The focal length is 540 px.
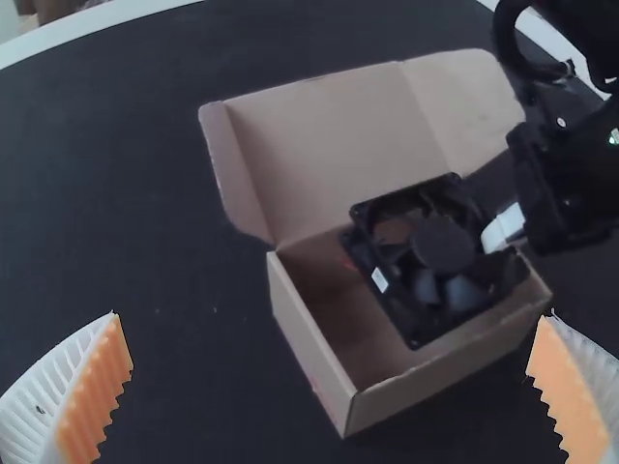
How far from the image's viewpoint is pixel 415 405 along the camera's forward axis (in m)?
0.403

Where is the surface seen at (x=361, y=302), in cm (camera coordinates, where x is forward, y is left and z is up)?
(45.7, -2.4, -5.2)

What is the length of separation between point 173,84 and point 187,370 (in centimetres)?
41.8

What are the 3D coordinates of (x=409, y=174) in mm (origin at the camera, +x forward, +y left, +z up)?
(412, -59, 52)

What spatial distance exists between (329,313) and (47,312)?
0.266m

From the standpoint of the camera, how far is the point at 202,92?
65.3 centimetres

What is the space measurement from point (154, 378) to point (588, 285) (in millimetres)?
421

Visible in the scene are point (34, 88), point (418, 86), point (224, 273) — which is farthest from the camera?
point (34, 88)

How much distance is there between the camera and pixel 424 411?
0.400m

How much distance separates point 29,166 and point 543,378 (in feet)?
2.052

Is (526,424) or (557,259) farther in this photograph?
(557,259)

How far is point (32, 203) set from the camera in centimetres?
51.6

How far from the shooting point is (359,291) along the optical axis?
0.465 m

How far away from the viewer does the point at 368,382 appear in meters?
0.409

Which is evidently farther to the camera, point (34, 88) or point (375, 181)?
point (34, 88)

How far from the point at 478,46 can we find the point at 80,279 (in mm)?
671

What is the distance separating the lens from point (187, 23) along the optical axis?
2.574 feet

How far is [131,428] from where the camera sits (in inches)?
14.63

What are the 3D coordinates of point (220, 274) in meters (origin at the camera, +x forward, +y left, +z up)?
(0.474, 0.102, -0.029)

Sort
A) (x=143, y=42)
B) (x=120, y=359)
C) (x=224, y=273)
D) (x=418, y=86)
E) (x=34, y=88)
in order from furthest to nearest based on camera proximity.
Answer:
1. (x=143, y=42)
2. (x=34, y=88)
3. (x=224, y=273)
4. (x=418, y=86)
5. (x=120, y=359)

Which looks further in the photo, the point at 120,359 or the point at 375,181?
the point at 375,181

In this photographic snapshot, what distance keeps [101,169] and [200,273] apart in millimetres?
200

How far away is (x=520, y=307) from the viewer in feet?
1.304
